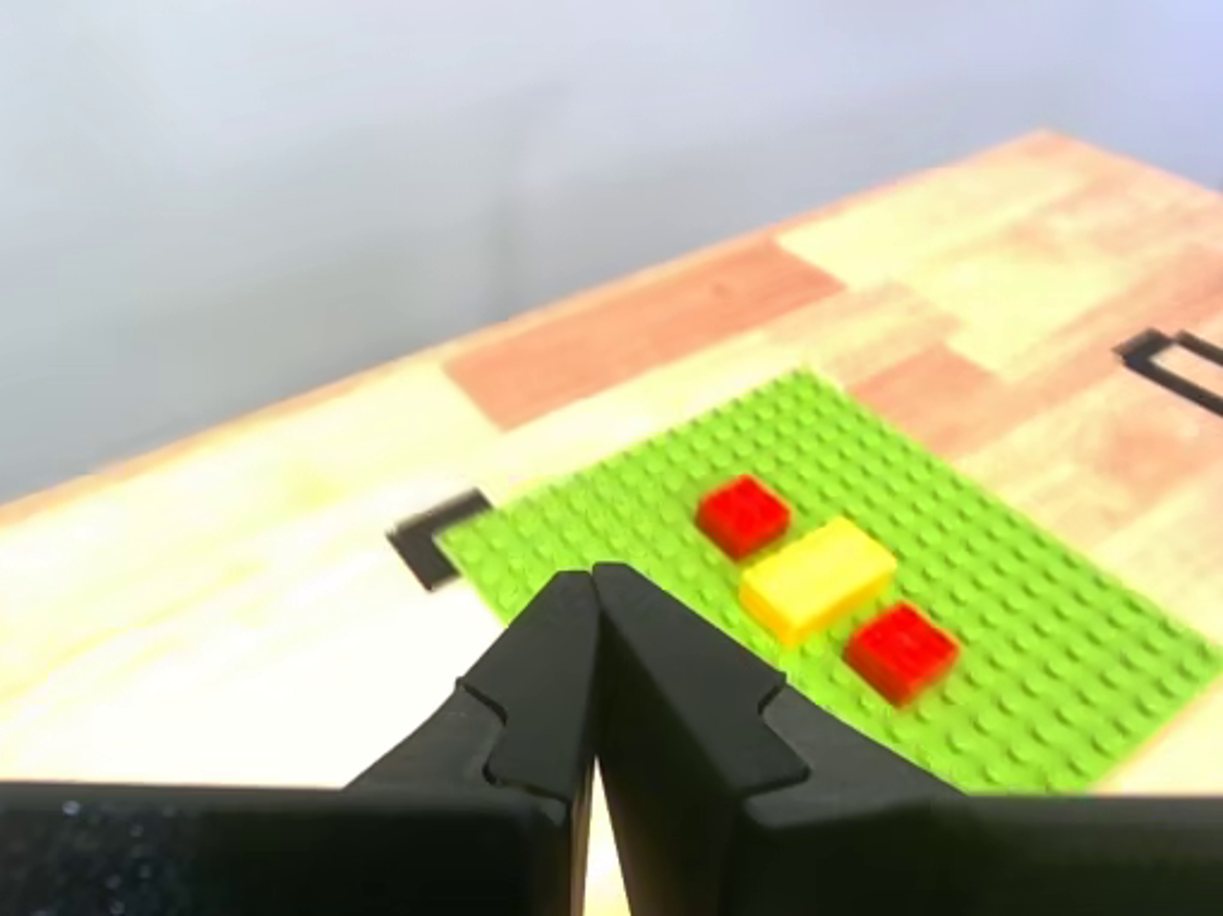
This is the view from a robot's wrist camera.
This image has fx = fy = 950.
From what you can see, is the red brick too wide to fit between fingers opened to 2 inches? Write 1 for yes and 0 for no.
0
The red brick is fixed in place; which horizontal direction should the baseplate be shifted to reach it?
left
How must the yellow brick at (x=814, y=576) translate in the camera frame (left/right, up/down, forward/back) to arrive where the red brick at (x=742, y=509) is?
0.9 inches to the left, then 1.1 inches up, then 1.2 inches forward
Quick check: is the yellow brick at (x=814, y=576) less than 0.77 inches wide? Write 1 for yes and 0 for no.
0
